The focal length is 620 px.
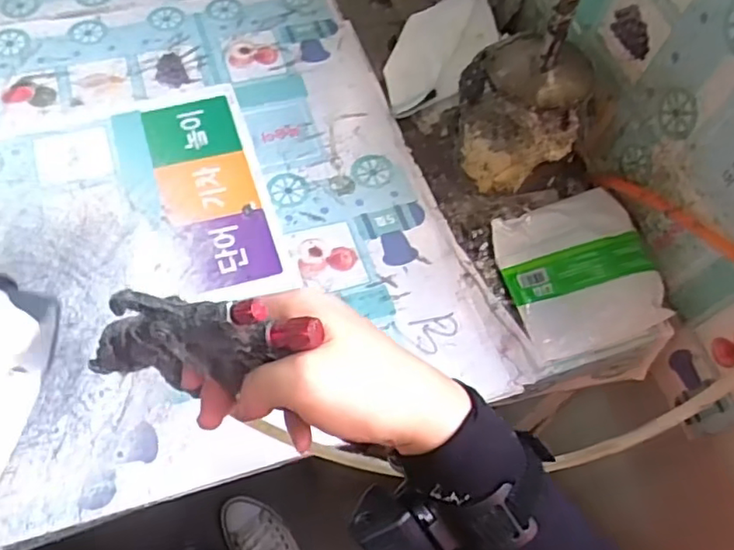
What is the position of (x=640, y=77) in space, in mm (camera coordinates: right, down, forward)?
(227, -164, 545)

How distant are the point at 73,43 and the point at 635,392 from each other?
0.70 m

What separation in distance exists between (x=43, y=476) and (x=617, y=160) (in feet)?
1.82

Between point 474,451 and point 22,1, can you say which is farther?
point 22,1

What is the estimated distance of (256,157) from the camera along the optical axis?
23.53 inches

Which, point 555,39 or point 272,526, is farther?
point 272,526

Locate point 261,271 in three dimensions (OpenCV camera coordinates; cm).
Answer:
(-9.3, -0.2, 53.0)

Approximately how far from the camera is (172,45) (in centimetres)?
66.3

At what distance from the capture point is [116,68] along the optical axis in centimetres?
64.1

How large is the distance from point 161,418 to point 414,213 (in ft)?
0.94

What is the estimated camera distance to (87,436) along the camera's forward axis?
0.44 metres

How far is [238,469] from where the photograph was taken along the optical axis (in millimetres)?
440

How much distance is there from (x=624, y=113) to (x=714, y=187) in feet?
0.36

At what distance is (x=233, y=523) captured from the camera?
3.578 ft

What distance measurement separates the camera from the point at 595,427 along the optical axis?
2.437ft

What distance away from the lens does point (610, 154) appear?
60.0 centimetres

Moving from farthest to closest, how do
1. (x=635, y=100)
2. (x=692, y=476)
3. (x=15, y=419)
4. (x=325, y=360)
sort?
(x=692, y=476) → (x=635, y=100) → (x=15, y=419) → (x=325, y=360)

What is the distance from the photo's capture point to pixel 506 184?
56.1cm

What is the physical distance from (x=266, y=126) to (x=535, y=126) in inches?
10.22

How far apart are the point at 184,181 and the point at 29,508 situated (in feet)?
1.00

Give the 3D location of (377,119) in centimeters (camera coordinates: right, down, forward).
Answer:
(0.9, -15.6, 63.5)

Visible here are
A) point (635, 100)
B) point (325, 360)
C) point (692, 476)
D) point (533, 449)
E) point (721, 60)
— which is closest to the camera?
point (325, 360)

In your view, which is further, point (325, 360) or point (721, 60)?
point (721, 60)
